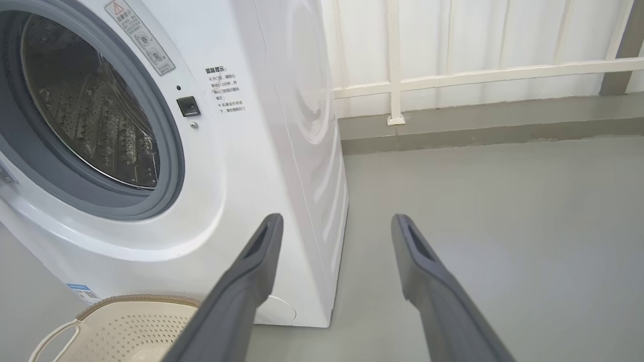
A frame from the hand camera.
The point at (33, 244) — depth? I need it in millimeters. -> 510
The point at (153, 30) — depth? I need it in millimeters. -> 270
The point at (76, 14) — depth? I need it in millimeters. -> 272
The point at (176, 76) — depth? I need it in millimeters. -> 295
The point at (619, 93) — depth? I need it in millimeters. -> 949
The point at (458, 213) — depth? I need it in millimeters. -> 711
